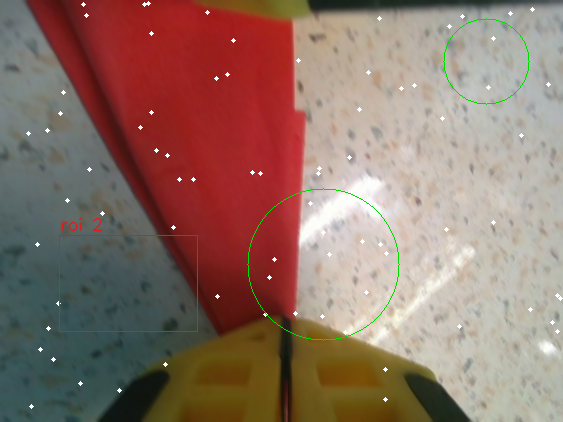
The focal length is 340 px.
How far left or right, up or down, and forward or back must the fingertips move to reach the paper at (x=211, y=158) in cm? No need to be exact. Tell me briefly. Estimate: 2 cm left, 5 cm up and 1 cm forward.
